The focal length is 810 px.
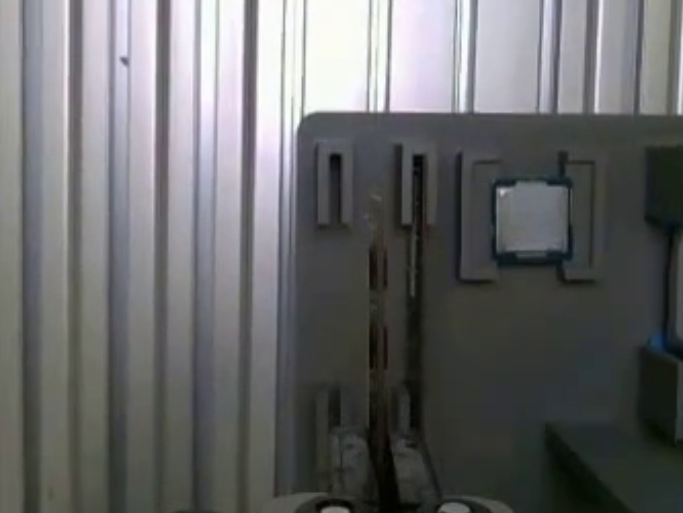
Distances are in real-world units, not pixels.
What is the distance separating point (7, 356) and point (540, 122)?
26.5 centimetres

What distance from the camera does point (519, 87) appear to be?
36.9 cm

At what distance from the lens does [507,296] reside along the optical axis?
37.1 cm

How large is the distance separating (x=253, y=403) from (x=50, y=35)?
0.190 m

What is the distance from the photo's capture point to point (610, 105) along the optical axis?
0.372 meters

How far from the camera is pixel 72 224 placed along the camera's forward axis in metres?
0.367

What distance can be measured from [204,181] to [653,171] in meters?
0.200

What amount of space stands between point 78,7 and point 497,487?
289mm

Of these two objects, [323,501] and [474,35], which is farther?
[474,35]

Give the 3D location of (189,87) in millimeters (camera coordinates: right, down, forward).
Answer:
(-69, -76, 362)

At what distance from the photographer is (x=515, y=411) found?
37.7 cm

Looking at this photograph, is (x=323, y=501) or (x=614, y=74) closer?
(x=323, y=501)

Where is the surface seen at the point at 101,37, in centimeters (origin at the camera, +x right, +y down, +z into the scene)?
(-10.8, -9.8, 35.7)

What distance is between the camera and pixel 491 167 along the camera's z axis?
0.358 m

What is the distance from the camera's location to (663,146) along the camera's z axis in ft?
1.151

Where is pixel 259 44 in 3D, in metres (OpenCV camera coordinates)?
(-0.037, -0.096, 0.361)

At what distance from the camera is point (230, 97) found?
0.363 m

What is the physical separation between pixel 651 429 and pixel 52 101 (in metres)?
0.313

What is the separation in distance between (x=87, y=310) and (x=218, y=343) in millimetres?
62

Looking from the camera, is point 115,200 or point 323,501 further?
point 115,200

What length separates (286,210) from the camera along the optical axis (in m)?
0.370
